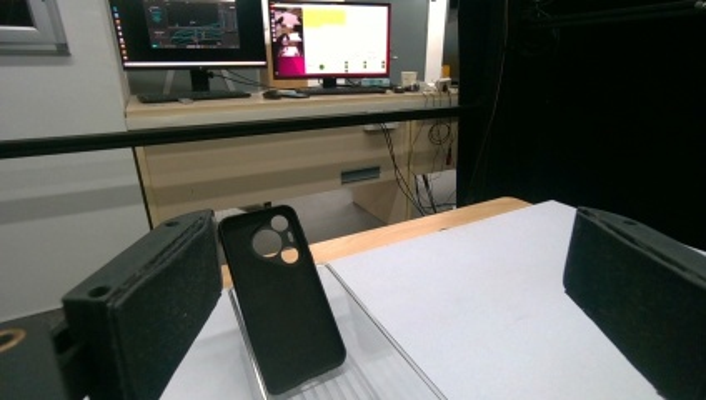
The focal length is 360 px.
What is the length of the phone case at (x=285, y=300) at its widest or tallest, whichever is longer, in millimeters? 167 mm
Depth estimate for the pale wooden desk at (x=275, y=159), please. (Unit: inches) 59.1 in
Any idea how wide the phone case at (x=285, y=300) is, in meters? 0.078 m
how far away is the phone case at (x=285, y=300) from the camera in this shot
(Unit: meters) 0.339 m
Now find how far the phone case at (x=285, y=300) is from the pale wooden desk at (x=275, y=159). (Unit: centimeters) 122.2 cm
